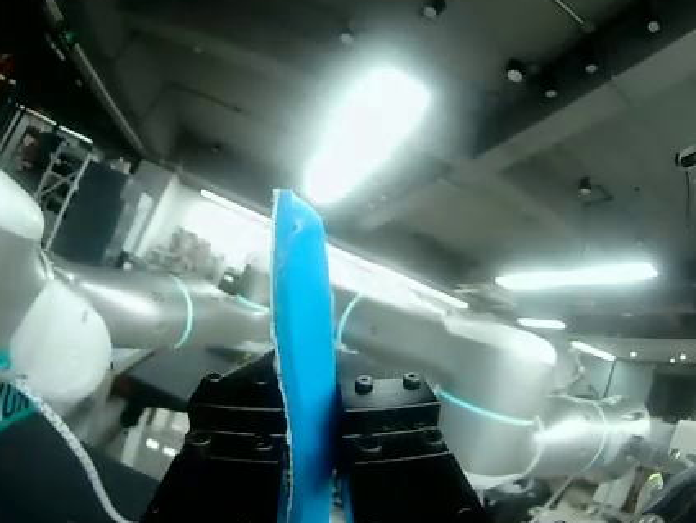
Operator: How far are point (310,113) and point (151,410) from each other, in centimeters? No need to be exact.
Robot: about 353 cm
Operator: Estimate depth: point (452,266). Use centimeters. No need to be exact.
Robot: about 643 cm
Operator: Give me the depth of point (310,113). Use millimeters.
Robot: about 3753 mm
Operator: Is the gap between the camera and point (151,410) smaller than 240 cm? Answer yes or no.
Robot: yes
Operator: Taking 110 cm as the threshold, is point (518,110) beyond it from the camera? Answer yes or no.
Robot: yes
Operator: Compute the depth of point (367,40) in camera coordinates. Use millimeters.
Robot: about 2353 mm
